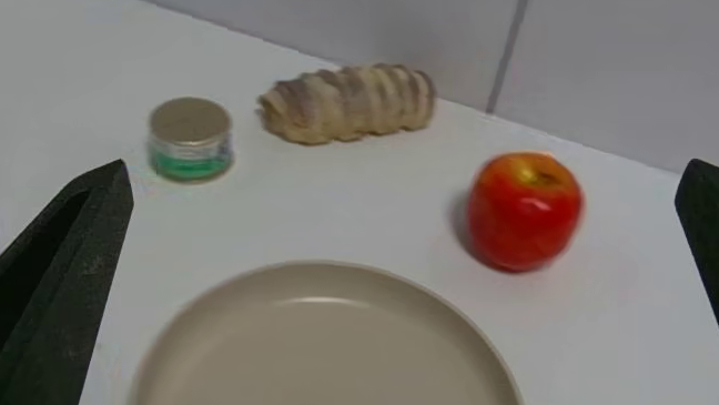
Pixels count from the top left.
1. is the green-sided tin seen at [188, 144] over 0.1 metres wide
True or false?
false
